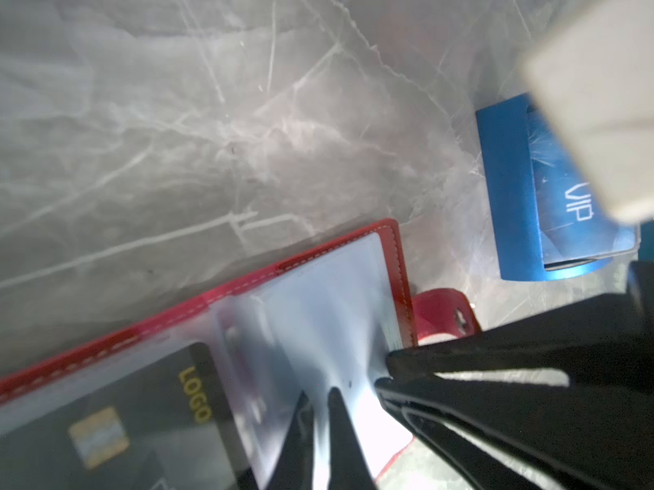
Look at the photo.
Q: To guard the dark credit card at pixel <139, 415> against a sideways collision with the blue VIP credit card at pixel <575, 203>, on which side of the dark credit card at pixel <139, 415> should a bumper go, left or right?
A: right
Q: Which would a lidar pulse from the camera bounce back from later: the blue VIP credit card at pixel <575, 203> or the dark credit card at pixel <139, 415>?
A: the blue VIP credit card
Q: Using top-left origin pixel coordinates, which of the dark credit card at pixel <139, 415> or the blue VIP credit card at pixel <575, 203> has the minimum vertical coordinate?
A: the blue VIP credit card
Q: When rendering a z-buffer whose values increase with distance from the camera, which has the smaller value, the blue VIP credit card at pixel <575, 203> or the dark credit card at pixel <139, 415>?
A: the dark credit card
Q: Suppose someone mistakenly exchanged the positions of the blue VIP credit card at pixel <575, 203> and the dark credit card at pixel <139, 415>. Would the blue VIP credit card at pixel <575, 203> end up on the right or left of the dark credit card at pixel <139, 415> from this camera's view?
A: left
